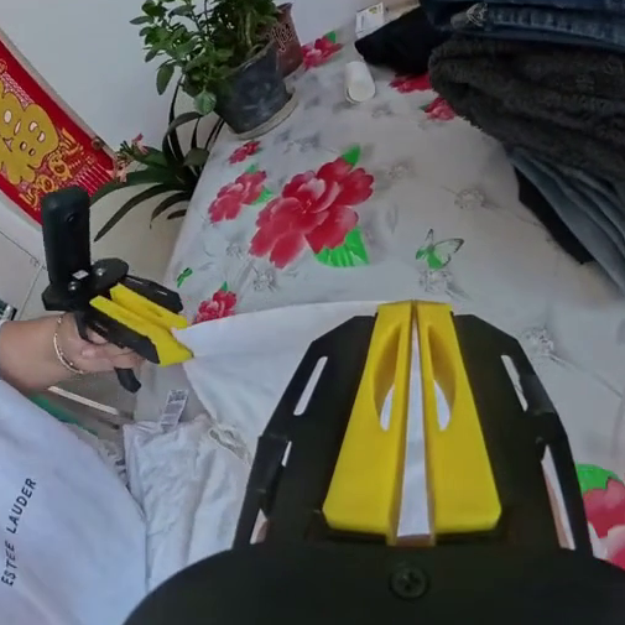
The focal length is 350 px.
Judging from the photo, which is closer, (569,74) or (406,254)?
(569,74)

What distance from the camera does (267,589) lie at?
45 mm

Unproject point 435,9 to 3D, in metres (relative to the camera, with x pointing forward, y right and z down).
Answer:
(0.254, 0.103, -0.306)

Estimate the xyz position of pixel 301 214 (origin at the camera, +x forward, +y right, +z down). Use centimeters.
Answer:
(52.9, -2.0, -15.0)

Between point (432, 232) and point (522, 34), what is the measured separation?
236mm

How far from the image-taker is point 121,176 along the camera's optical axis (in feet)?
3.698

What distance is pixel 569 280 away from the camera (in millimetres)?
269

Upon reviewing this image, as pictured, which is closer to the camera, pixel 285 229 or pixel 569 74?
pixel 569 74

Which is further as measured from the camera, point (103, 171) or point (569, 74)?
point (103, 171)

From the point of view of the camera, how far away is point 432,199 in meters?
0.406

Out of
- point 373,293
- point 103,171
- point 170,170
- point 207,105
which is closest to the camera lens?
point 373,293

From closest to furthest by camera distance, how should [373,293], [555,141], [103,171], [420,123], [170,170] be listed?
[555,141]
[373,293]
[420,123]
[170,170]
[103,171]

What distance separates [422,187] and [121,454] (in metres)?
0.578

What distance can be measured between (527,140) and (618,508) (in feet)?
1.115

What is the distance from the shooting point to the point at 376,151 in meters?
0.516

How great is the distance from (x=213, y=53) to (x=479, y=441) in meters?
0.743

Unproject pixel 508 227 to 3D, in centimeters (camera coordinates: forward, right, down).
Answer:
(33.2, 21.1, -9.6)

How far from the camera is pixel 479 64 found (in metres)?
0.250

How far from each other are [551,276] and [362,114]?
49.4 cm

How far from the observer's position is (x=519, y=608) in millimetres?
34

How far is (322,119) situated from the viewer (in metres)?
0.672

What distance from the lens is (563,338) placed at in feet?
0.823

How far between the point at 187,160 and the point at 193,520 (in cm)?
100.5
